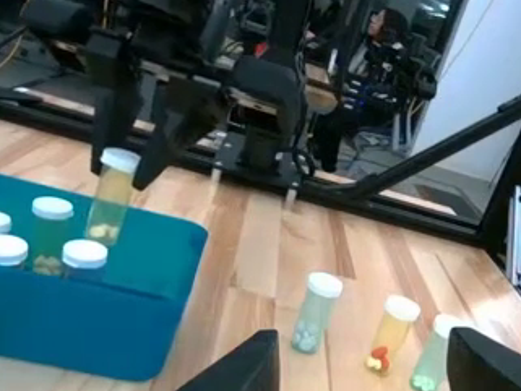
[request] A lid slides in horizontally and hides the white cap near [85, 253] only after hiding the pill bottle near [400, 307]. From which side of the image does it enter: right or left?
[reply] right
[request] Which sits closer to the frame's left border: the pill bottle near [400, 307] or the white cap near [85, 253]?
[reply] the white cap
